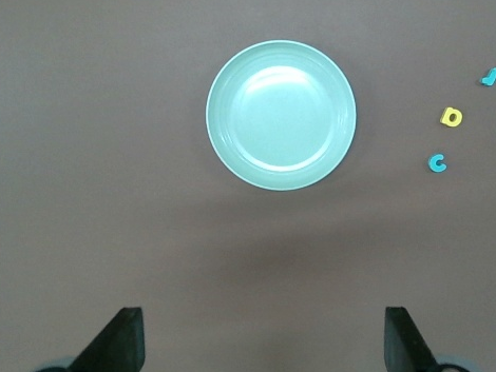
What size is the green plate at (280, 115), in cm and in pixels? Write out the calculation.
Physical size ~ 19.8 cm
Edges: (280, 40), (280, 190)
Apparent size = 190 - 40 = 150 px
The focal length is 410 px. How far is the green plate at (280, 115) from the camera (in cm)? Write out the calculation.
Depth = focal length * physical size / apparent size = 410 * 19.8 / 150 = 54.1 cm
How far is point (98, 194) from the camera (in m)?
0.579
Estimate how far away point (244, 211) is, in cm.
58.3
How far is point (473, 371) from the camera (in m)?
0.618
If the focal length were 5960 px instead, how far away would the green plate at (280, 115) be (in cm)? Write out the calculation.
Depth = focal length * physical size / apparent size = 5960 * 19.8 / 150 = 786.7 cm
